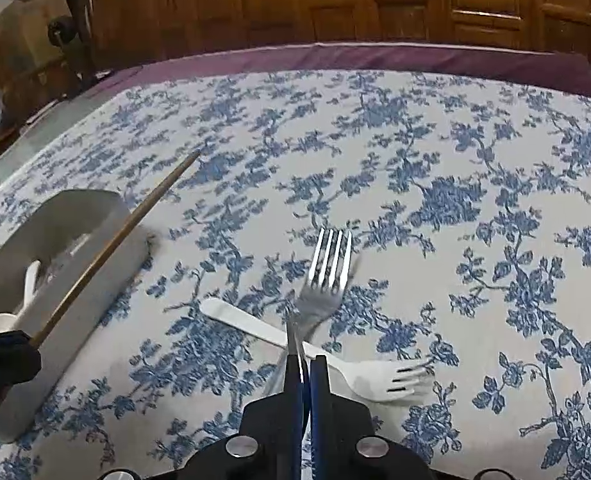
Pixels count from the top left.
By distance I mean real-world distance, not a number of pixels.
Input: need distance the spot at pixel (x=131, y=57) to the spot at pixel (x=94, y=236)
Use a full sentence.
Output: The vector from the spot at pixel (x=131, y=57) to the spot at pixel (x=94, y=236) has a length of 1711 mm.
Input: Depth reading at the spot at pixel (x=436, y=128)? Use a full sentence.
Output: The spot at pixel (x=436, y=128) is at a depth of 369 mm.
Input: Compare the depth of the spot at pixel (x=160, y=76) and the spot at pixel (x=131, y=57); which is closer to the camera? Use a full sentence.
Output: Between the spot at pixel (x=131, y=57) and the spot at pixel (x=160, y=76), the nearer to the camera turns out to be the spot at pixel (x=160, y=76).
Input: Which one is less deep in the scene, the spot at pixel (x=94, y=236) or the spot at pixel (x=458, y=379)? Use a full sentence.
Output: Out of the spot at pixel (x=94, y=236) and the spot at pixel (x=458, y=379), closest to the camera is the spot at pixel (x=458, y=379).
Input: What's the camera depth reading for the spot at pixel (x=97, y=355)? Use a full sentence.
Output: The camera sees the spot at pixel (x=97, y=355) at a depth of 240 mm.
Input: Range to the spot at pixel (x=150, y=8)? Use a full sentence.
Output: The range from the camera to the spot at pixel (x=150, y=8) is 1414 mm.
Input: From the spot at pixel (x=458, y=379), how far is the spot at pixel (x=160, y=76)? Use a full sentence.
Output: The straight-line distance between the spot at pixel (x=458, y=379) and the spot at pixel (x=160, y=76) is 1387 mm.
